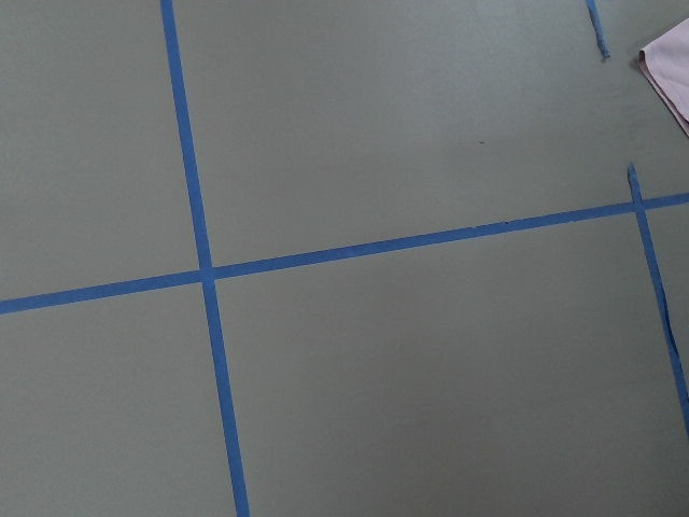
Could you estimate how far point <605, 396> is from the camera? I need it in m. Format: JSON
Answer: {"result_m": 0.447}
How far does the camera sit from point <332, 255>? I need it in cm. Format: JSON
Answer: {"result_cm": 42.8}
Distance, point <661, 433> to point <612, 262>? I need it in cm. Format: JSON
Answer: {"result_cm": 16.0}
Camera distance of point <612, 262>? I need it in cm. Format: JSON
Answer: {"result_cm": 46.4}
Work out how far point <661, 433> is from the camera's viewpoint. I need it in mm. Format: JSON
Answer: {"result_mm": 450}
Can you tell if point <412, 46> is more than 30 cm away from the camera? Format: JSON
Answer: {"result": true}
